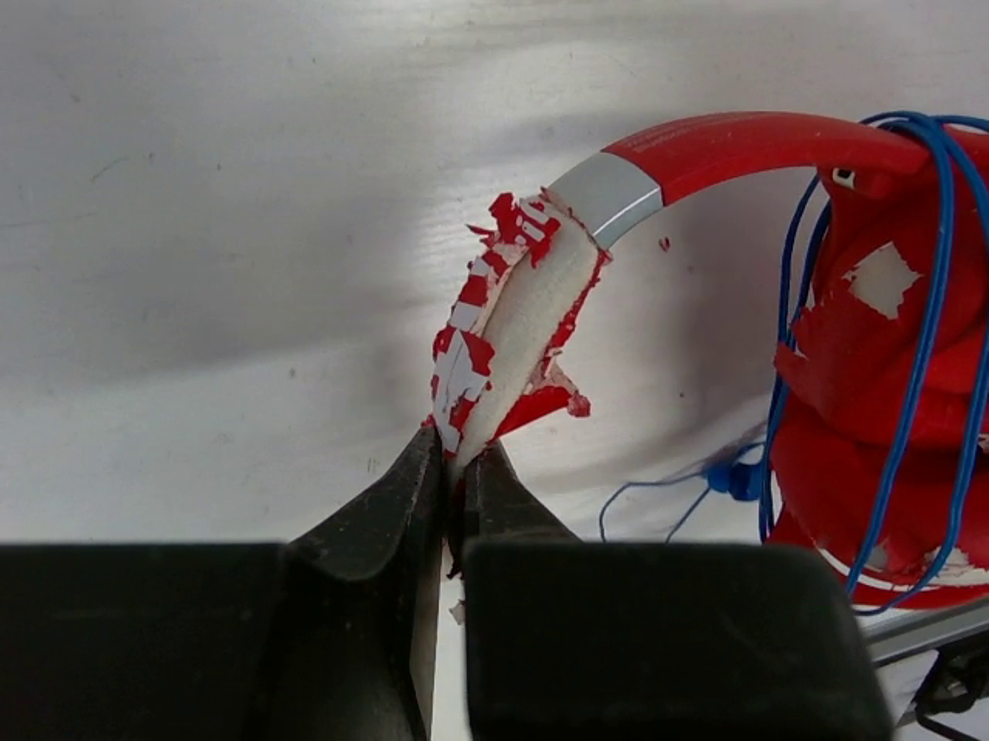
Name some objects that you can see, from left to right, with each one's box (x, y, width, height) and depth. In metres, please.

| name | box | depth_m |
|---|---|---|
| blue cord | [598, 443, 167, 100] | 0.257 |
| blue cord | [759, 111, 230, 503] | 0.120 |

